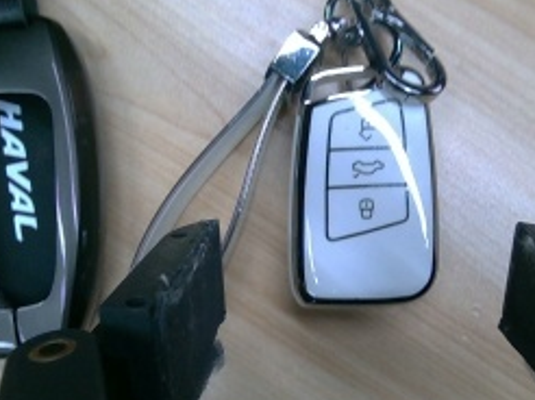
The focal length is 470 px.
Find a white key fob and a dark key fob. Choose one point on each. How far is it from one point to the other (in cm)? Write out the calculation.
White key fob: pixel (362, 196), depth: about 12.6 cm
Dark key fob: pixel (9, 144), depth: about 11.8 cm
Difference in the image plane: about 9.0 cm
Depth difference = 12.6 - 11.8 = 0.8 cm
Total distance = sqrt(difference in the image plane^2 + depth difference^2) = sqrt(9.0^2 + 0.8^2) = 9.0 cm
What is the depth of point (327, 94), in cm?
12.7
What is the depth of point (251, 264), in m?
0.14
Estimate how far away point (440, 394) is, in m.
0.14
